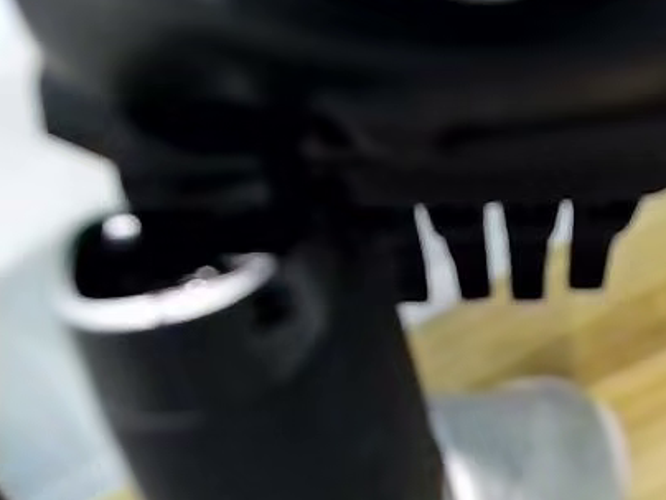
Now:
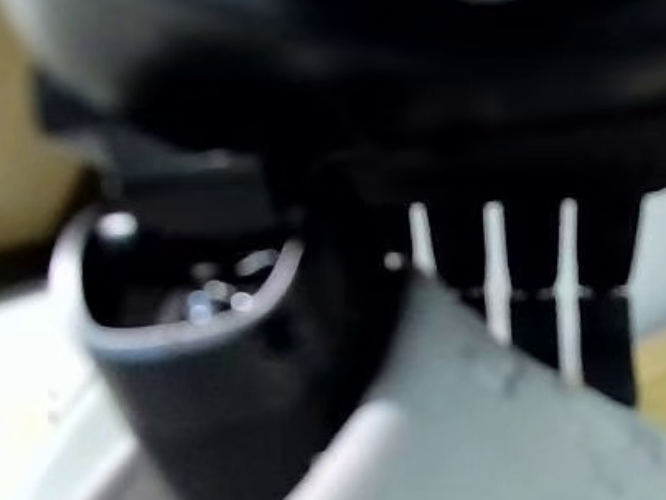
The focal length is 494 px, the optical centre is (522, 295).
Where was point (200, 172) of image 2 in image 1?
moved
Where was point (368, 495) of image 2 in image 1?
out of view
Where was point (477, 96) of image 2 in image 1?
on the gripper
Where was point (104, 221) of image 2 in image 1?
on the gripper
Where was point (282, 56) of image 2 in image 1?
on the gripper
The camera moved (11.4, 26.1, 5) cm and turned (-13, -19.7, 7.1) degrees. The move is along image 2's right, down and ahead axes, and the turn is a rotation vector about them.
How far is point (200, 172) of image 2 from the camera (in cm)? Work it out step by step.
Same point in image 1: it moved, so can't triangulate
Depth ≈ 5.6 cm
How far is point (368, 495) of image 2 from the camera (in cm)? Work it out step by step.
Same point in image 1: out of view, so can't triangulate
Depth ≈ 5.8 cm
